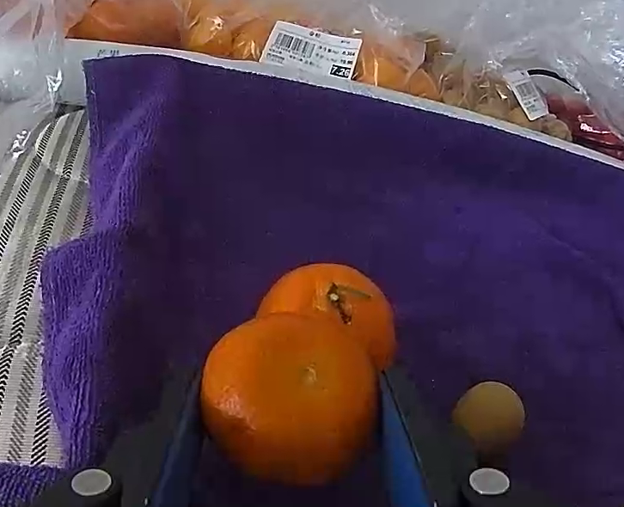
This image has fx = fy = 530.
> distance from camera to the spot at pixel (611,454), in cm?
17.1 cm
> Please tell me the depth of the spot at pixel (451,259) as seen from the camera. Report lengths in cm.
22.6 cm
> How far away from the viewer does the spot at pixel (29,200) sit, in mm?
193 mm
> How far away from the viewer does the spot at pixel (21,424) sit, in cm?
13.0 cm
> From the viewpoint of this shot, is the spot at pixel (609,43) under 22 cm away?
no
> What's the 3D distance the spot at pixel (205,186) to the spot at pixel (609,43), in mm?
341 mm
